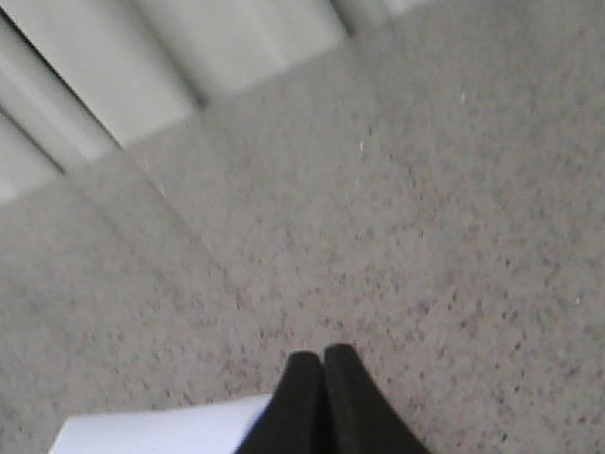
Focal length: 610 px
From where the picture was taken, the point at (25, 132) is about 65.2 centimeters away.
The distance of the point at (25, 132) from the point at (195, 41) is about 20.9 centimeters.
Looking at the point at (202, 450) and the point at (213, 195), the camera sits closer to the point at (202, 450).
